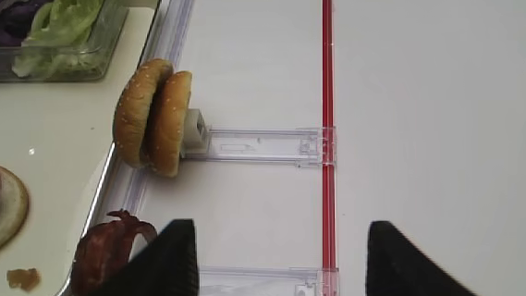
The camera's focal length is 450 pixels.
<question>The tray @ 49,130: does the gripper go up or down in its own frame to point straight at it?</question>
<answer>In the gripper frame, the vertical direction toward the tray @ 49,130 is down.</answer>
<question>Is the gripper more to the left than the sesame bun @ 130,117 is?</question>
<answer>No.</answer>
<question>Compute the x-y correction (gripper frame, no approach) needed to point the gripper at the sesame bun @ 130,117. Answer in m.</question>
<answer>It's 0.109 m left and 0.038 m down in the gripper's frame.</answer>
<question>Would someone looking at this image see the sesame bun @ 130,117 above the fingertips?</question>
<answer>Yes.</answer>
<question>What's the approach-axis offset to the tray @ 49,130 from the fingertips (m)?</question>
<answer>Roughly 0.299 m ahead of the tips.</answer>
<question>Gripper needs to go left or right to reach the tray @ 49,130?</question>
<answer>Should be left.</answer>
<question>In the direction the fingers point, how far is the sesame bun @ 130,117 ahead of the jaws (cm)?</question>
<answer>About 21.2 cm, forward only.</answer>
